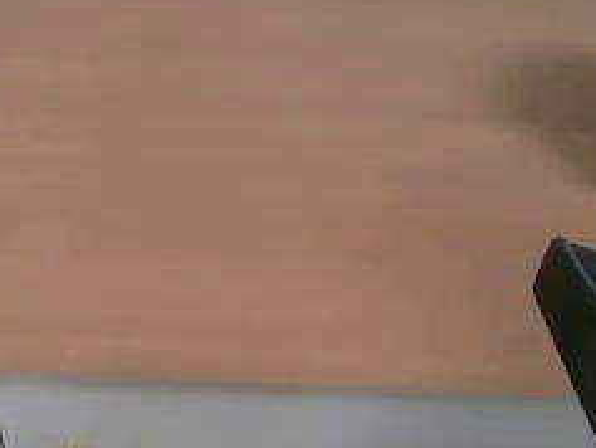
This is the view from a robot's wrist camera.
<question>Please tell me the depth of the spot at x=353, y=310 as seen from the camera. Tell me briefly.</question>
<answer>That's 0.446 meters.</answer>
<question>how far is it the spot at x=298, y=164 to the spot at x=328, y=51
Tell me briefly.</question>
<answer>They're about 0.184 meters apart.</answer>
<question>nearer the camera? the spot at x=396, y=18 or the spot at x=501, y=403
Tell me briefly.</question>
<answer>The spot at x=501, y=403 sits closer.</answer>
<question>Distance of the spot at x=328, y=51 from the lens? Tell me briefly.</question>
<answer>Roughly 0.713 meters.</answer>
